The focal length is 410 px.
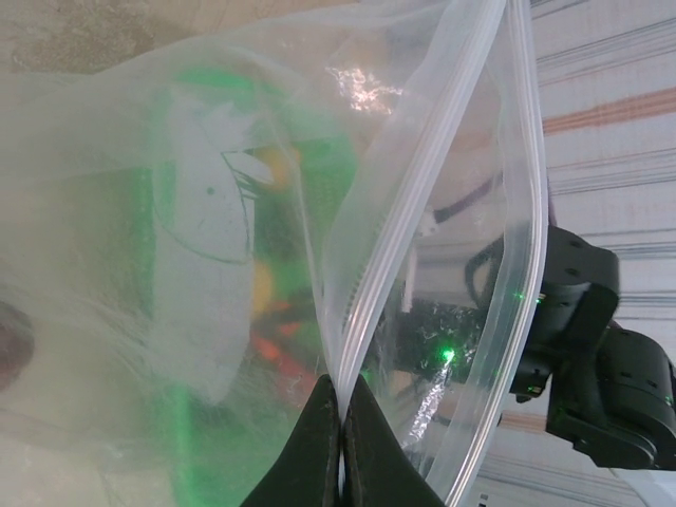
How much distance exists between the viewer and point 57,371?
30.4 cm

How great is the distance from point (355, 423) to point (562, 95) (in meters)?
0.787

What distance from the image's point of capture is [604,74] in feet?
2.162

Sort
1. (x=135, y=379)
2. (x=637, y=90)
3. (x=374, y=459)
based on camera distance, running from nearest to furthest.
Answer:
(x=374, y=459), (x=135, y=379), (x=637, y=90)

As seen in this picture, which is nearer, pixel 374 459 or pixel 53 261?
pixel 374 459

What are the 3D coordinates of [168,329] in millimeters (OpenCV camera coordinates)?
(-134, 64, 334)

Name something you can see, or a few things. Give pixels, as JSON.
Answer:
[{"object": "zipper", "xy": [414, 174]}]

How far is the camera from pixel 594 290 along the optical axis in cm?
22.8

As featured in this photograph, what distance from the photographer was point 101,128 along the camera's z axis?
1.092ft

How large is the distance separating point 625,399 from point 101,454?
376 mm

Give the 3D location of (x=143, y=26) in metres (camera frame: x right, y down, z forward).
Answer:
(-0.182, -0.214, 0.389)

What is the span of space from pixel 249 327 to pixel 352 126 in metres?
0.207

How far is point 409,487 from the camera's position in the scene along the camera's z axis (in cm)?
5.4

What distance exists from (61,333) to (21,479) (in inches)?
4.16

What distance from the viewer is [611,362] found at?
0.268m

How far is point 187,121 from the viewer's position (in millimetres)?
363

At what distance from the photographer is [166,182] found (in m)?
0.348

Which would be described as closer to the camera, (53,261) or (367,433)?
(367,433)
